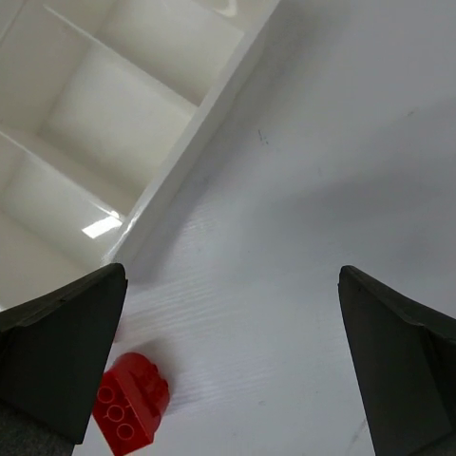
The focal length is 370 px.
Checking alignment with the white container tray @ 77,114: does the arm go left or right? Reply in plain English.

The lateral correction needed for the white container tray @ 77,114 is to the left.

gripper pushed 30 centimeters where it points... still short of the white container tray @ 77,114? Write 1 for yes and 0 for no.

0

